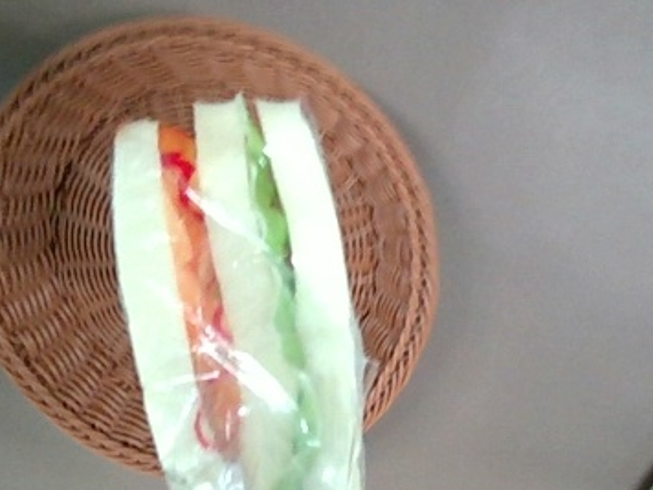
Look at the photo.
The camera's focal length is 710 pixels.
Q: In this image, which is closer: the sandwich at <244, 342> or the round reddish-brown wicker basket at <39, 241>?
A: Pretty sure it's the sandwich.
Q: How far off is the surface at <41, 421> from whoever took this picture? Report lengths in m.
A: It's roughly 0.538 meters from the lens.
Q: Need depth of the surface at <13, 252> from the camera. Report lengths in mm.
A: 469 millimeters, roughly.
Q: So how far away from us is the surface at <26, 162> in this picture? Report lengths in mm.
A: It's about 453 millimeters away.
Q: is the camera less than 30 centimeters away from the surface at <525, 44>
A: no
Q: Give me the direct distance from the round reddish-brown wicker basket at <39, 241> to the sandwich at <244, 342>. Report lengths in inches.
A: approx 15.7 inches
